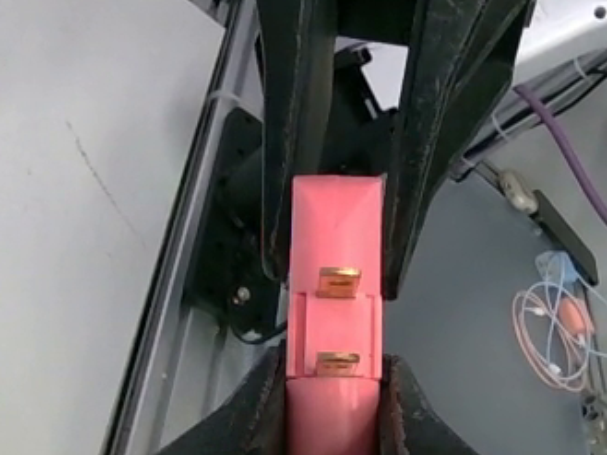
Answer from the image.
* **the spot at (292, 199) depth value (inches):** 5.8
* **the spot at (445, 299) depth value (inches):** 27.4
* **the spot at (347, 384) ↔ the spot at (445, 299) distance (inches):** 23.2
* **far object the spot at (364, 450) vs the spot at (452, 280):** spot at (452, 280)
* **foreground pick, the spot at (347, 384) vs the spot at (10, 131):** spot at (347, 384)
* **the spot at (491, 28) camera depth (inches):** 6.3
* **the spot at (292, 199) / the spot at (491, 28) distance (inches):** 2.4
